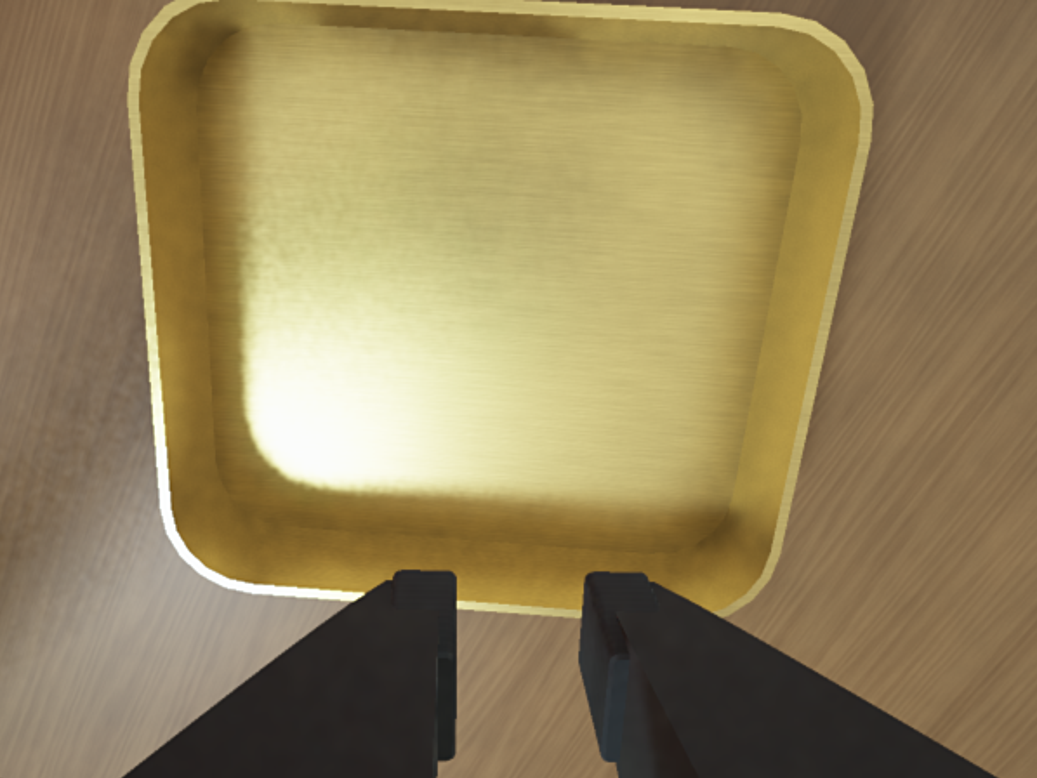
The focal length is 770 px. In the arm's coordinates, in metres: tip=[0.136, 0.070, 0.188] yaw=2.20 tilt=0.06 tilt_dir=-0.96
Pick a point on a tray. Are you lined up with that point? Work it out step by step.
Tray: at (488, 289)
Where the gripper would land: (507, 326)
Error right in the image ≈ -0.007 m
Error up in the image ≈ 0.014 m
Image right, in the arm's axes = (cos(yaw), sin(yaw)) = (cos(2.20), sin(2.20)) = (-0.589, 0.808)
Image up, in the arm's axes = (-sin(yaw), cos(yaw)) = (-0.808, -0.589)
Move = error right * image right + error up * image up = -0.007 * (-0.589, 0.808) + 0.014 * (-0.808, -0.589) = (-0.007, -0.014) m
New position = tip + move = (0.136, 0.070) + (-0.007, -0.014) = (0.129, 0.056) m
Distance to move = sqrt((-0.007)^2 + (-0.014)^2) = 0.016 m
Lined up (within 0.02 m)? 0.016 < 0.02, so yes
